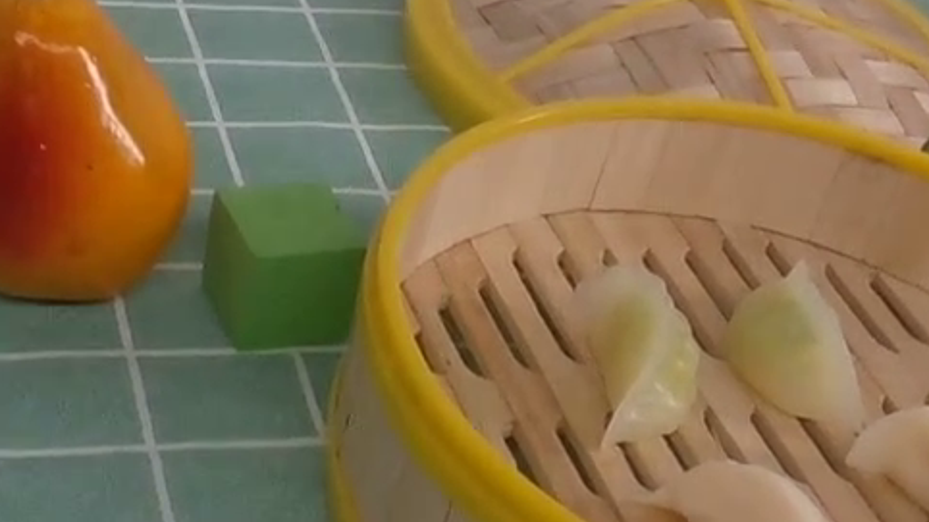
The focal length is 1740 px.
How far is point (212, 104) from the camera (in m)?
0.611
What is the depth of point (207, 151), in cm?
58.6
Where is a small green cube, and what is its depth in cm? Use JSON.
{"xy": [282, 262], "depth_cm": 48.2}
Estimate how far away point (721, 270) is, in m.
0.520
